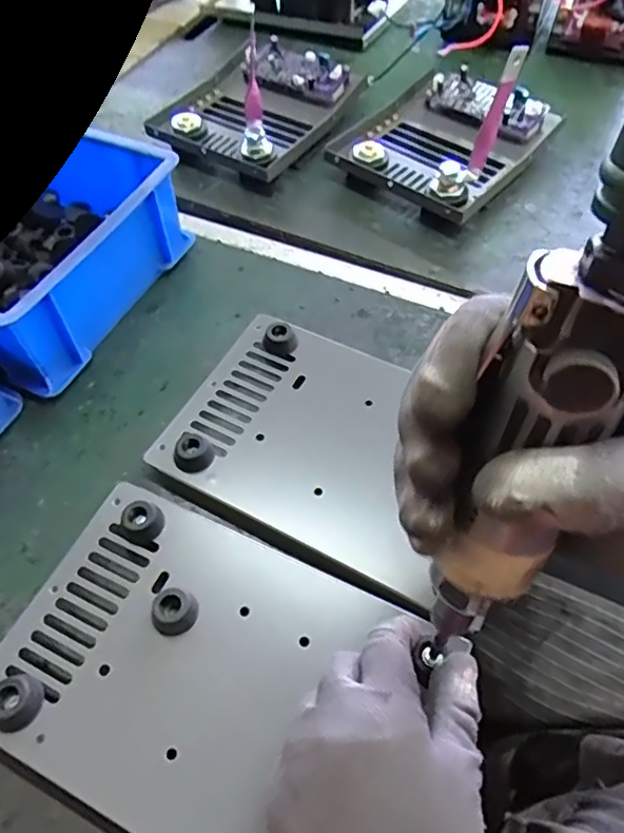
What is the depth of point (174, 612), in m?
0.315
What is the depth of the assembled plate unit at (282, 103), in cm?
59.8
